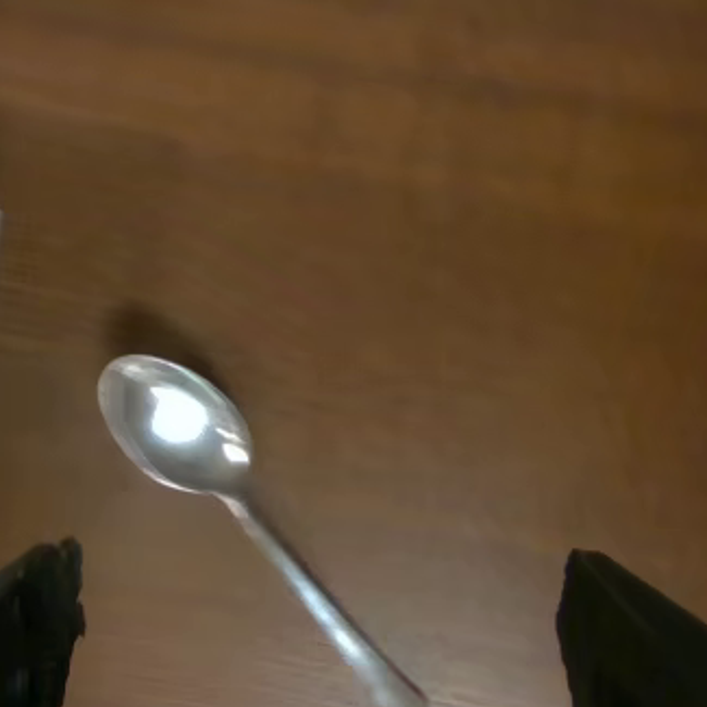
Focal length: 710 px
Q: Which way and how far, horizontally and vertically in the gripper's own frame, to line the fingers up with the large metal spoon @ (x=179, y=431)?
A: 54 mm left, 87 mm down
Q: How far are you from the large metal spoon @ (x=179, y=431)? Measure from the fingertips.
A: Approximately 197 mm
